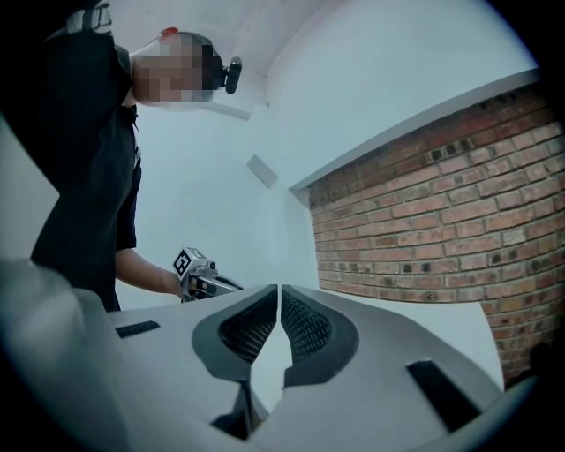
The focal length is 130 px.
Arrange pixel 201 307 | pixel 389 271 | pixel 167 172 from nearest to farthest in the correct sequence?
pixel 201 307 → pixel 389 271 → pixel 167 172

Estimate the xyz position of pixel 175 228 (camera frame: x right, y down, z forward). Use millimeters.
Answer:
(-542, 31, 593)

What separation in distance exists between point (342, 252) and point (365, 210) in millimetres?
253

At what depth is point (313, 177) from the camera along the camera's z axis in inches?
28.75

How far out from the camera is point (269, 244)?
842mm

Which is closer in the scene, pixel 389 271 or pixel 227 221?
pixel 389 271

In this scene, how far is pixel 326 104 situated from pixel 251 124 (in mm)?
614

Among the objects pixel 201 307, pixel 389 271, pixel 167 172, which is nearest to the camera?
pixel 201 307

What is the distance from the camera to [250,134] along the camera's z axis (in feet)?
2.930

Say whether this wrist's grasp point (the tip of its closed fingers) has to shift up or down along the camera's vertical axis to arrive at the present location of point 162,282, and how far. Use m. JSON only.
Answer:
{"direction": "down", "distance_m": 0.098}

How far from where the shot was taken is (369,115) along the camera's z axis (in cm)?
38.7

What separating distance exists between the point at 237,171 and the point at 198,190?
0.948 feet

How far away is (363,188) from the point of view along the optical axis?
0.581 metres

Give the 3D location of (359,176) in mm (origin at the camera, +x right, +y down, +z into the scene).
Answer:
(402, -232, 592)

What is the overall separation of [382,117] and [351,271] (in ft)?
2.305

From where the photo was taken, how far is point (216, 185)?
2.500 ft

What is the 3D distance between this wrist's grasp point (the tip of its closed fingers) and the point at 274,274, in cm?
68.6

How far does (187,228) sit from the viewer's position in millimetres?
627

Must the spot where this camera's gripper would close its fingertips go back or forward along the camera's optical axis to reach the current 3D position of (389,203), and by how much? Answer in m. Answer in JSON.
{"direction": "forward", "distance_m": 0.371}

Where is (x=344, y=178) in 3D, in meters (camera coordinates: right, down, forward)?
(0.355, -0.237, 0.667)

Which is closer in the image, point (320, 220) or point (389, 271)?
point (389, 271)

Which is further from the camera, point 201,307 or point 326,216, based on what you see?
point 326,216

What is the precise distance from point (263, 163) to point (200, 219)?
0.501 meters

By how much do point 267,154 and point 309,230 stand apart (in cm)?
57.5

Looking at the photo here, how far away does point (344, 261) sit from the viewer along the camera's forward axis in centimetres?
66.3

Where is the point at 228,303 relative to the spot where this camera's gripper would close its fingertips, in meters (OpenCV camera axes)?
(-0.026, -0.002, -0.032)

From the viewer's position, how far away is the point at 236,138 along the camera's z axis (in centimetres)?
90.4
